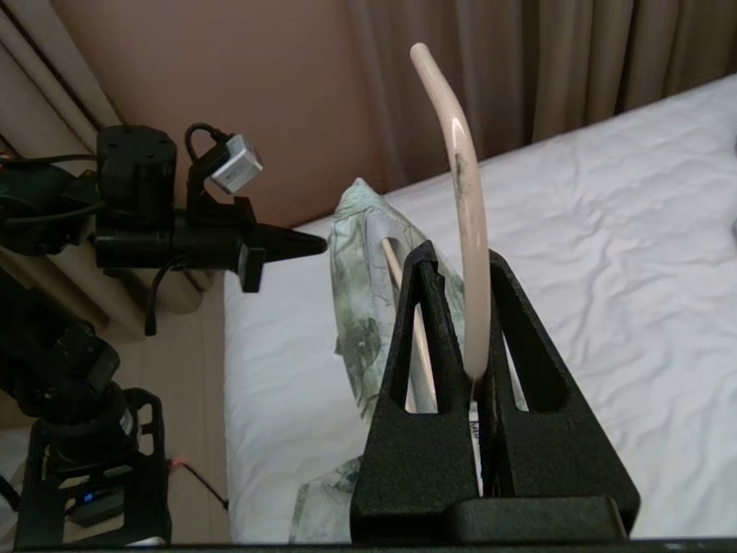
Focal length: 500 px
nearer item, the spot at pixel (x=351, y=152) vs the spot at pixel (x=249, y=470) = spot at pixel (x=249, y=470)
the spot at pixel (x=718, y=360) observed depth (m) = 0.592
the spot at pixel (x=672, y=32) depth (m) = 1.480
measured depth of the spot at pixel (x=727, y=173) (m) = 0.796
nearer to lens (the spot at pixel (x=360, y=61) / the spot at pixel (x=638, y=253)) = spot at pixel (x=638, y=253)
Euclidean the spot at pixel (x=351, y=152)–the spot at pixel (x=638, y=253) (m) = 1.222
